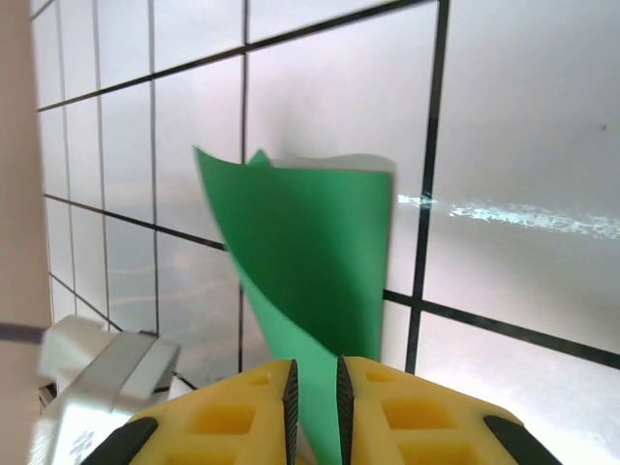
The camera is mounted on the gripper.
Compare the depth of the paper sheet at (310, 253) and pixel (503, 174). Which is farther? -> paper sheet at (310, 253)
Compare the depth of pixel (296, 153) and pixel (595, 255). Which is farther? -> pixel (296, 153)
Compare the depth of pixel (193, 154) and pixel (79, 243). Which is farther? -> pixel (79, 243)
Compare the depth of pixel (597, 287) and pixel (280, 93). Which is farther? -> pixel (280, 93)
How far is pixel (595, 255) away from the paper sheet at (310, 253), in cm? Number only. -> 9.9
